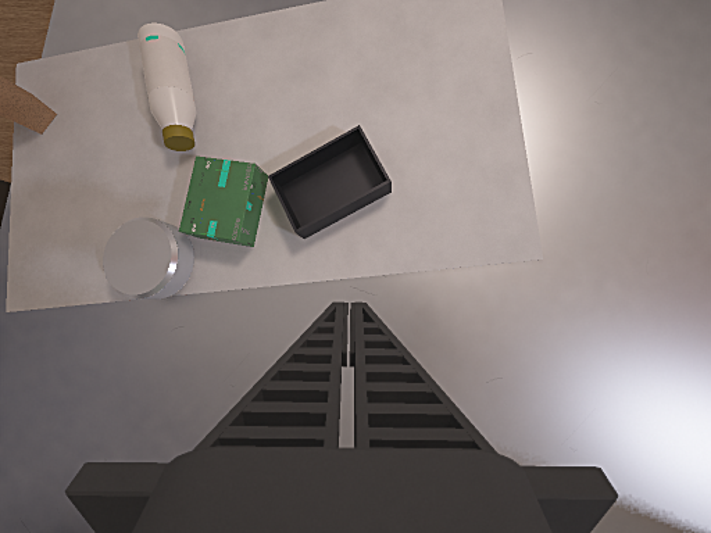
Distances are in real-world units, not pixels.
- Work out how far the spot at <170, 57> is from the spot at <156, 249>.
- 0.206 m
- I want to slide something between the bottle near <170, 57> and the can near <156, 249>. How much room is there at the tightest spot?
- 0.080 m
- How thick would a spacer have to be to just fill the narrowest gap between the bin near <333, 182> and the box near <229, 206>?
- 0.013 m
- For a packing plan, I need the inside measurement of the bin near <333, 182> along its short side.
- 0.061 m
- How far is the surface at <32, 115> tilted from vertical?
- 0°
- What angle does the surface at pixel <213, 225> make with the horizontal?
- 0°
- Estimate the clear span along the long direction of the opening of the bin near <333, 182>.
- 0.099 m
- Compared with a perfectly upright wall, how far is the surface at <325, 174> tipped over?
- 90°
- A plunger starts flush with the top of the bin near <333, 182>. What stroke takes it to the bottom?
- 0.028 m
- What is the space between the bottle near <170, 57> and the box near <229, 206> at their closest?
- 0.028 m
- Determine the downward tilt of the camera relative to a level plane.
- 80°
